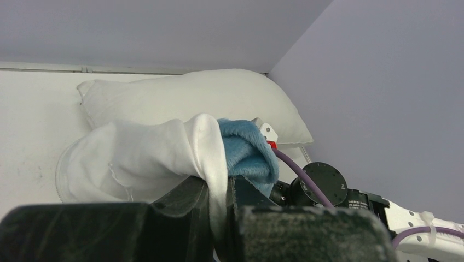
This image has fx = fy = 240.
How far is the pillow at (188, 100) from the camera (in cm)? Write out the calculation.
True size: about 59.7 cm
Edges: (77, 89), (298, 112)
Apparent size = sqrt((298 - 77)^2 + (112 - 89)^2) = 222 px
Depth = focal length * true size / apparent size = 240 * 59.7 / 222 = 64.5 cm
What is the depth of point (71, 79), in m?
0.632
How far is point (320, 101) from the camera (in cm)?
93.9
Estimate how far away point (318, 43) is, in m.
0.920
